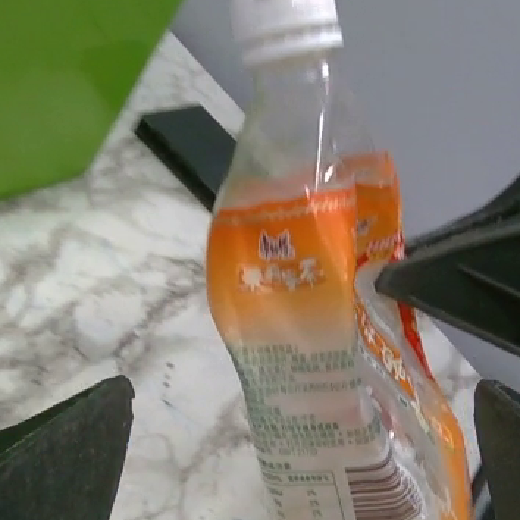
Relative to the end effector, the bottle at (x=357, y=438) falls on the right.
